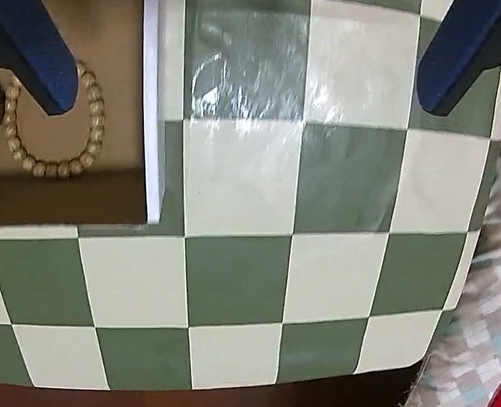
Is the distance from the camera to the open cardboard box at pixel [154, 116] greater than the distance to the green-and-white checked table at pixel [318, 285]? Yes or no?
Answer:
no
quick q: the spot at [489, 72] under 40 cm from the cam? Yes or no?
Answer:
yes
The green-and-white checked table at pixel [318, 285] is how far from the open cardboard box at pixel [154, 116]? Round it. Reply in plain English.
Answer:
approx 19 cm
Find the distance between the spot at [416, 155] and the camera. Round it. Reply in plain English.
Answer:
I'd say 28 cm.
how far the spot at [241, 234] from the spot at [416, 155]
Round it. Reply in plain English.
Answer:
Straight line: 14 cm.
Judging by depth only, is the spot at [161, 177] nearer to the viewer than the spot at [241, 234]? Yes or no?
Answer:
yes
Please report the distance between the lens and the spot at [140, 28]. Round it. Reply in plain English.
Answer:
23 cm or so.
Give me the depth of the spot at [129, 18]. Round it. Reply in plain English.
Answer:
22 cm from the camera.
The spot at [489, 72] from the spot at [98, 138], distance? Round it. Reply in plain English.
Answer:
Around 28 cm, point to point.
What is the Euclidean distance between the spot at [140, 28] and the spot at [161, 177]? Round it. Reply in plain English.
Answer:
9 cm
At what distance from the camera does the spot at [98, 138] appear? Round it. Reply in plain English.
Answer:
About 24 cm from the camera.
